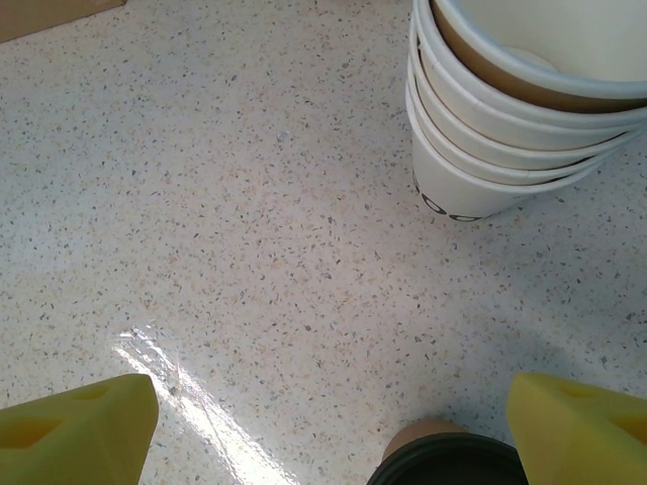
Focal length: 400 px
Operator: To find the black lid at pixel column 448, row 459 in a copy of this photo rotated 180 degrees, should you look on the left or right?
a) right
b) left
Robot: b
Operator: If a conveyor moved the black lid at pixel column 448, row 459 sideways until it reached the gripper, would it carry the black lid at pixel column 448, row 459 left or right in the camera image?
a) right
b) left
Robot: b
